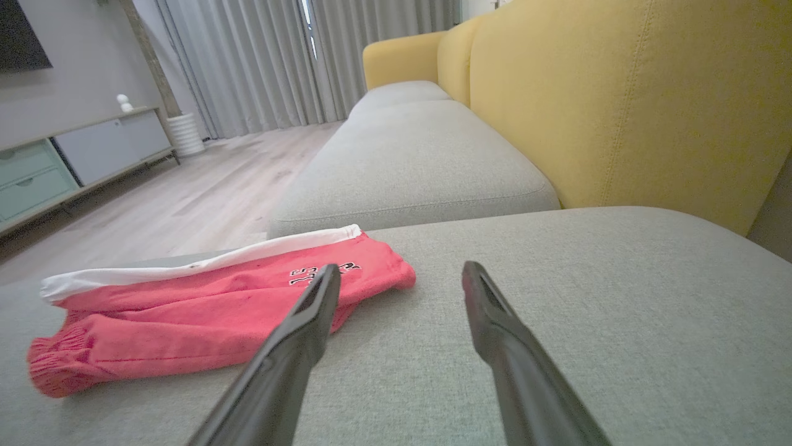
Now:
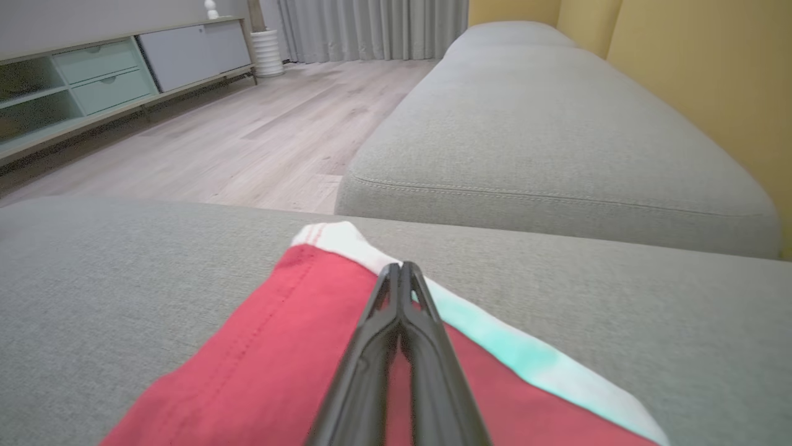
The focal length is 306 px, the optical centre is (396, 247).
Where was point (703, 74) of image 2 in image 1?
[512, 109]
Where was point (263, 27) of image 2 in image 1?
[179, 112]
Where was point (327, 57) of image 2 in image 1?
[246, 130]
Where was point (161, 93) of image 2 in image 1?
[81, 187]
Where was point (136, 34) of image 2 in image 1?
[51, 136]
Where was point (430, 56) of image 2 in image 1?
[343, 117]
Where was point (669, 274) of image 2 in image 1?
[448, 229]
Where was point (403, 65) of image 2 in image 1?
[319, 128]
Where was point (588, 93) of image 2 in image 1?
[439, 136]
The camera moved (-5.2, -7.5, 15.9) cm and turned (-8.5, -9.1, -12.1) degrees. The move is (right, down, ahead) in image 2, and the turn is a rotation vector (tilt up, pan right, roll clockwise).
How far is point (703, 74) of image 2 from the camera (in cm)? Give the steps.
Same point in image 1: (512, 109)
Lens distortion: too large to triangulate
Estimated depth ≈ 52.9 cm
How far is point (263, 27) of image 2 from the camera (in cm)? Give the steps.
Same point in image 1: (179, 112)
Lens distortion: small
With the camera's turn undone = (179, 112) rotated by (8.5, 9.1, 12.1) degrees = (266, 30)
Shift in x = 266 - 263 = 3 px, too small to triangulate
Estimated depth ≈ 263.7 cm
